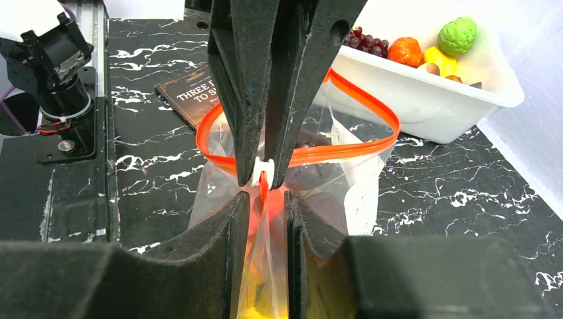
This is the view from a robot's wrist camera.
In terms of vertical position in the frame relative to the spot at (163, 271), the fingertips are further up.
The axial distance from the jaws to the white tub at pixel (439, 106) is 29.0cm.
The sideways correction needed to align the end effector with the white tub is 27.6cm to the right.
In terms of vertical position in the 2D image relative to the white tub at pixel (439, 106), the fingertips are further down.
